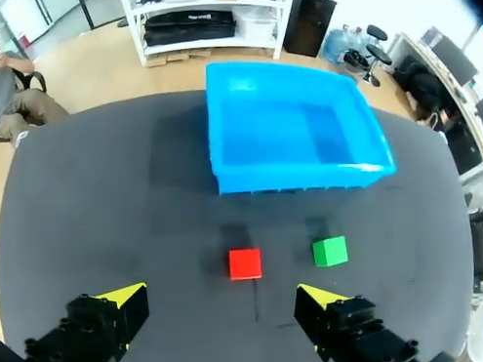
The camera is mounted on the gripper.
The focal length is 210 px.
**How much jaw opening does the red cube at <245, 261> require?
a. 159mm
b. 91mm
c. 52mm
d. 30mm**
d

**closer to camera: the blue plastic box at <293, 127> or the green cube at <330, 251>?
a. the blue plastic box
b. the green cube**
b

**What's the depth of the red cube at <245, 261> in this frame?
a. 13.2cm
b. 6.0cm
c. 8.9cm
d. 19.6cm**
d

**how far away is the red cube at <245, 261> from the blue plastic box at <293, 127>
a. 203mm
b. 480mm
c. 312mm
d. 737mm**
a

